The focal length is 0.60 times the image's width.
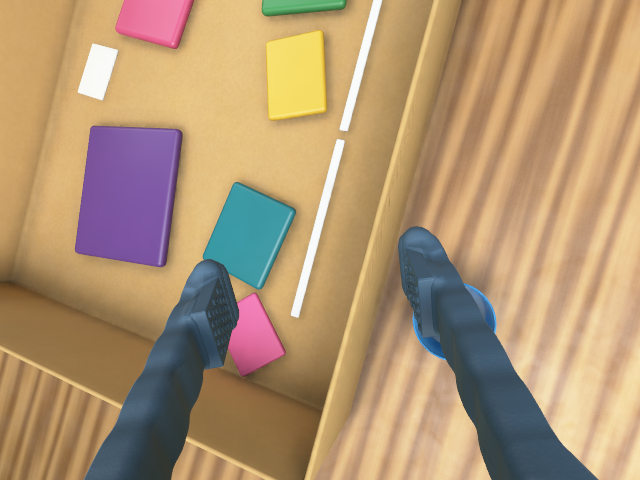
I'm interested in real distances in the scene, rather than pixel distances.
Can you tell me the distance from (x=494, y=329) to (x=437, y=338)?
0.292 feet

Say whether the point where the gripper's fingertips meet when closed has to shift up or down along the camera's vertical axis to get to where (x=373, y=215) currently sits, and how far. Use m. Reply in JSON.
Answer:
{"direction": "up", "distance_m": 0.050}

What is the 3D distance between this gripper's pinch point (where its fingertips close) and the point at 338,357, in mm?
207

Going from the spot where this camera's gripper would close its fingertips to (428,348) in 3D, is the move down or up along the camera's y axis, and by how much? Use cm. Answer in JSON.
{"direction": "down", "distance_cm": 10.9}

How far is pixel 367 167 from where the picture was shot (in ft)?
1.761

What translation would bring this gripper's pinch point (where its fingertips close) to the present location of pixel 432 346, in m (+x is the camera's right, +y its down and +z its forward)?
(0.137, 0.111, 0.294)

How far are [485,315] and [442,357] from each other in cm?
8.9

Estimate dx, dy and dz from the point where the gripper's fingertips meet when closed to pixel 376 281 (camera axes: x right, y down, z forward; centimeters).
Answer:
(6.5, 2.9, 26.2)

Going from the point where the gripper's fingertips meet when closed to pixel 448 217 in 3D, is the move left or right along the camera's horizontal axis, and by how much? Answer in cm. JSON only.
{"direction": "right", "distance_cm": 16.9}

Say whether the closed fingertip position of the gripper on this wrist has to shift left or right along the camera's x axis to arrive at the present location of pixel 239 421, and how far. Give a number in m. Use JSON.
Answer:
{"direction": "left", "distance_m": 0.092}

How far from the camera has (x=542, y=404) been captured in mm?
469

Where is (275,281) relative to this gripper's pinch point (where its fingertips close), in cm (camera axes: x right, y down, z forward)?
(-6.3, 4.3, 39.3)

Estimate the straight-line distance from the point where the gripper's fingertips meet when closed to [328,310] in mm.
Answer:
377

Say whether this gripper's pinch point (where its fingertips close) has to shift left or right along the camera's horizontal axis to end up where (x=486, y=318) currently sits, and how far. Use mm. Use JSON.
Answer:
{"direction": "right", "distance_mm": 207}

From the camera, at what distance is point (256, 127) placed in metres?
0.589

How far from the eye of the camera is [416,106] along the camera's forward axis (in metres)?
0.382

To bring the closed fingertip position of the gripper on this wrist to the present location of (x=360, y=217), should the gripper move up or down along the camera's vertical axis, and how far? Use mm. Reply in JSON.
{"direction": "up", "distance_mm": 48}

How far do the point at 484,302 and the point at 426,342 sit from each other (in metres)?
0.084

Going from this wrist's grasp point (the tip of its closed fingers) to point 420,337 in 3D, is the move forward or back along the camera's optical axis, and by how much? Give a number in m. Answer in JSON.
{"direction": "forward", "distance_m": 0.285}

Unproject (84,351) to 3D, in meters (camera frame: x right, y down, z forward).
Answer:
(-0.317, 0.150, 0.527)
